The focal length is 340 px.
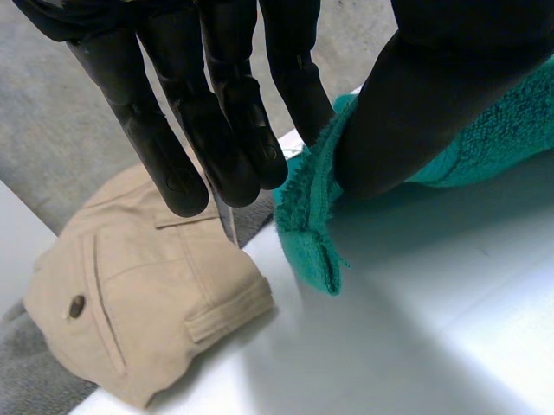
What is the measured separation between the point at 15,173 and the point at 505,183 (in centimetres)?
69.1

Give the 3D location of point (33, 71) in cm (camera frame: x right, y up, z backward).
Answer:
(-38.8, 22.2, -53.5)

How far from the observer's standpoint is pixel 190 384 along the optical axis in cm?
20.8

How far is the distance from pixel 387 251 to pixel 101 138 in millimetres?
549

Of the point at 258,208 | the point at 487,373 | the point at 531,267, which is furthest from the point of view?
the point at 258,208

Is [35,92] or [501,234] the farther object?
[35,92]

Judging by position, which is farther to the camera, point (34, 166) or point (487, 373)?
point (34, 166)

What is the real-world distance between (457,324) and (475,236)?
0.061 metres

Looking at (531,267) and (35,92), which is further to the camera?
(35,92)

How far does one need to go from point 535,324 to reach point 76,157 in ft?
2.150

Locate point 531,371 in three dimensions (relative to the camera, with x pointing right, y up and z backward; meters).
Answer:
(0.097, -0.062, -0.129)

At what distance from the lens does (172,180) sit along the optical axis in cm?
11.6

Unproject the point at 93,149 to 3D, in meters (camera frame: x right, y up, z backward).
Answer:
(-0.323, 0.108, -0.590)

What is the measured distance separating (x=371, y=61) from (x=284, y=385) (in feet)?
2.142

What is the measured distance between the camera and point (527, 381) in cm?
12.7

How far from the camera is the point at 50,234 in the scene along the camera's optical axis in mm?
588

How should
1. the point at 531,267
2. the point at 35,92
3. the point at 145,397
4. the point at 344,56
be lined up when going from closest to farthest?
the point at 531,267 < the point at 145,397 < the point at 35,92 < the point at 344,56

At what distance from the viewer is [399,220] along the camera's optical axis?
239mm

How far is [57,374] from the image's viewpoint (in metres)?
0.259

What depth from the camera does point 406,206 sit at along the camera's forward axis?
0.248 m

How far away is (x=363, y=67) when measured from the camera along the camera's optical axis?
0.669 metres

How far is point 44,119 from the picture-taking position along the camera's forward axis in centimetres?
55.9

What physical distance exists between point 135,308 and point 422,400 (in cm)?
16.8
